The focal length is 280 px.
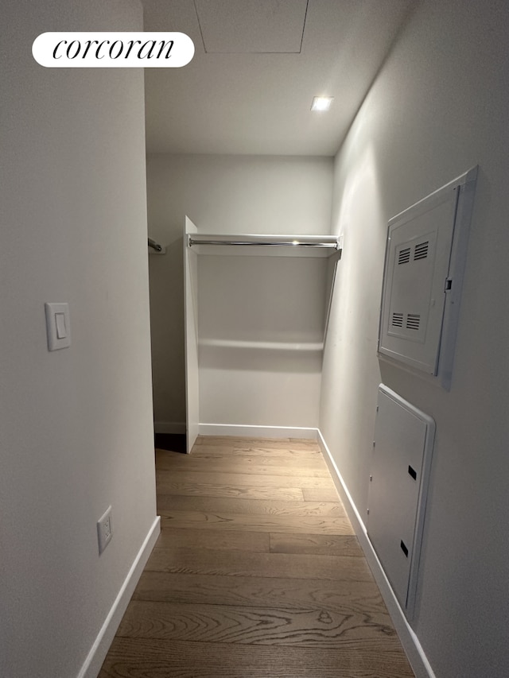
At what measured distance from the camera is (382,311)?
4.34 feet

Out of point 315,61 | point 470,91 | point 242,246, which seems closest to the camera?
point 470,91

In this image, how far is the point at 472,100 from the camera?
31.6 inches

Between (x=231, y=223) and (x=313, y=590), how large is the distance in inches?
101

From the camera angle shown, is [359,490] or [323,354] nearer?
[359,490]

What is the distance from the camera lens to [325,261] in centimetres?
252

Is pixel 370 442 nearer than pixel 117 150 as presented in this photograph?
No

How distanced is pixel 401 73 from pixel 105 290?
1564 millimetres

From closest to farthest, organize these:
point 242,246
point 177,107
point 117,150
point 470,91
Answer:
point 470,91 < point 117,150 < point 177,107 < point 242,246

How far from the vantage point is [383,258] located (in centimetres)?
137

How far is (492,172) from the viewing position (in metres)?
0.74

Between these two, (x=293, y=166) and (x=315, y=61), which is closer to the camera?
(x=315, y=61)

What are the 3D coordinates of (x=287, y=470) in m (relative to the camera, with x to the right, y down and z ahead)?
(0.26, 1.05, 2.21)

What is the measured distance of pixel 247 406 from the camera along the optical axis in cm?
271

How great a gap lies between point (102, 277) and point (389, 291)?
1.19 m

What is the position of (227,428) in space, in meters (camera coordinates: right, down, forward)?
(-0.27, 0.88, 2.74)

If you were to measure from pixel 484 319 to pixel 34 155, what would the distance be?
48.4 inches

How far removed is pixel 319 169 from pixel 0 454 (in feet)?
8.98

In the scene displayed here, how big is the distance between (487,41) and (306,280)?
182 cm

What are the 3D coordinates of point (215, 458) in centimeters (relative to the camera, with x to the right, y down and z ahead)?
(-33, 101, 236)

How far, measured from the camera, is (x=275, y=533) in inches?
63.5

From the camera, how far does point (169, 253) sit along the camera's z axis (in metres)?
2.53

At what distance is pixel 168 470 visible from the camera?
2.18 metres
